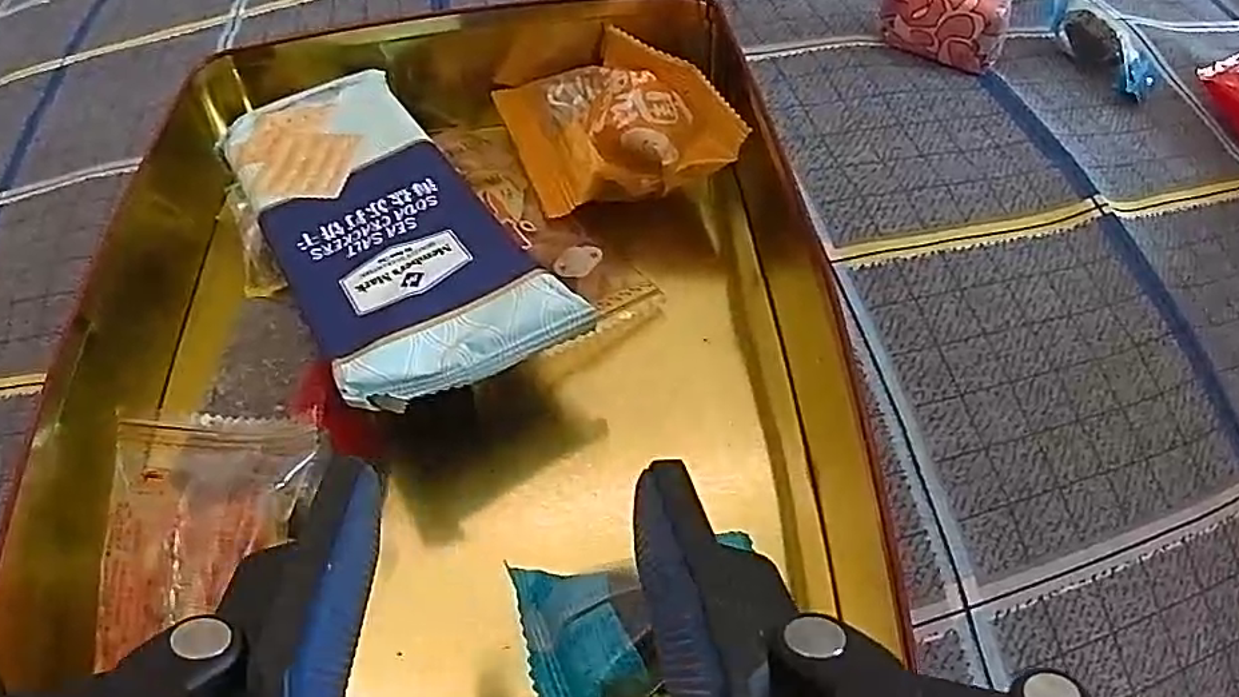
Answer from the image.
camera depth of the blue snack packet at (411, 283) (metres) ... 0.19
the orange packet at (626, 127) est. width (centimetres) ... 6
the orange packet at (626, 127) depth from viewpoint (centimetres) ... 23
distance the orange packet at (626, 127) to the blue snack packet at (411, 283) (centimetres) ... 8
